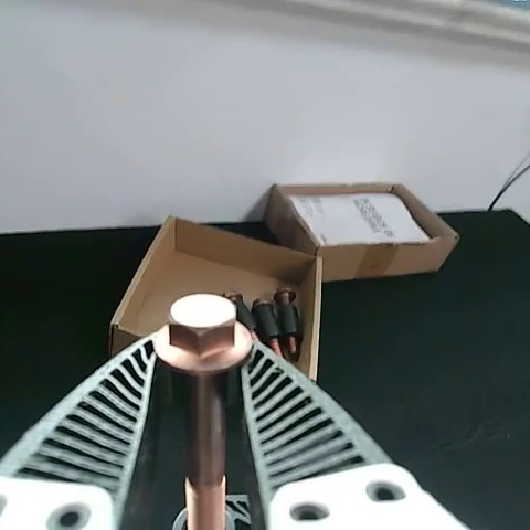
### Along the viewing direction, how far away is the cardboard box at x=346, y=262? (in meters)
0.517 m

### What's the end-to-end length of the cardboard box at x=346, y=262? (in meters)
0.210 m

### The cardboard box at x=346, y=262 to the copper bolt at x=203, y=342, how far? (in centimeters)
41.9 cm

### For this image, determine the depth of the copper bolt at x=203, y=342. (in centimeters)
11.5 cm

